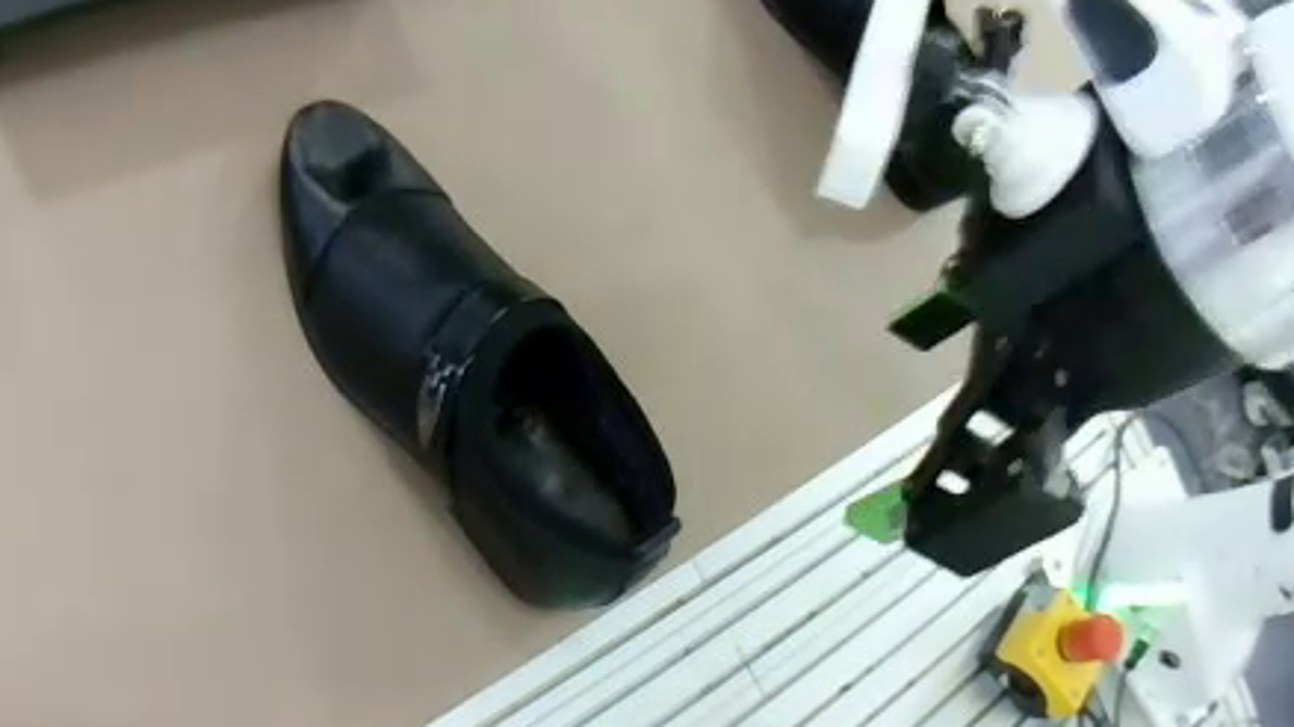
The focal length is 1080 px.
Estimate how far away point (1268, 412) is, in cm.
240.7
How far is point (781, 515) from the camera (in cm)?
76.0
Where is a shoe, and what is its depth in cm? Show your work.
Pixel: (423, 329)
Edges: (377, 425), (536, 288)
Size in pixels = √((536 - 377)² + (425 - 288)²) = 210 px
Real size ≈ 9.6 cm
Distance from the camera = focal length × real size / size in pixels = 1080 × 9.6 / 210 = 49.4 cm
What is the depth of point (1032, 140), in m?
0.260
